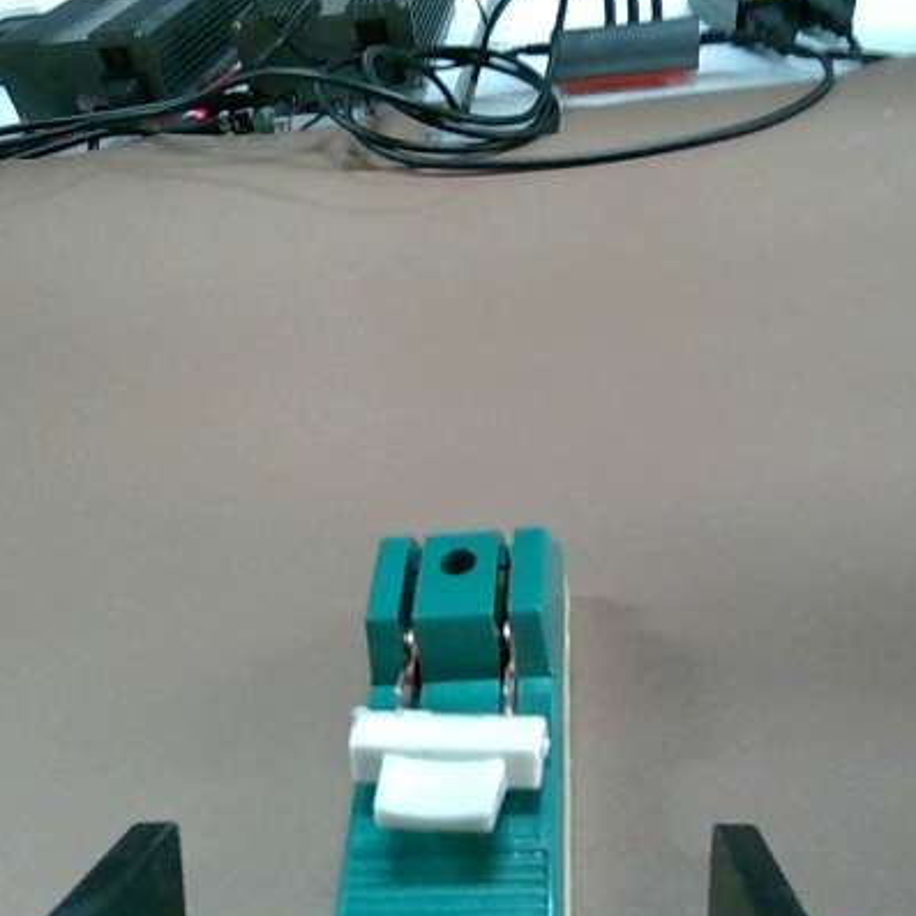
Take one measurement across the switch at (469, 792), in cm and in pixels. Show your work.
Physical span ≈ 4.5 cm
Opposite edges: (351, 792), (568, 792)
Span in pixels = 568 - 351 = 217 px
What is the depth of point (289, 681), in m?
0.250
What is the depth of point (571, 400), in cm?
32.7
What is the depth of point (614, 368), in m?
0.339
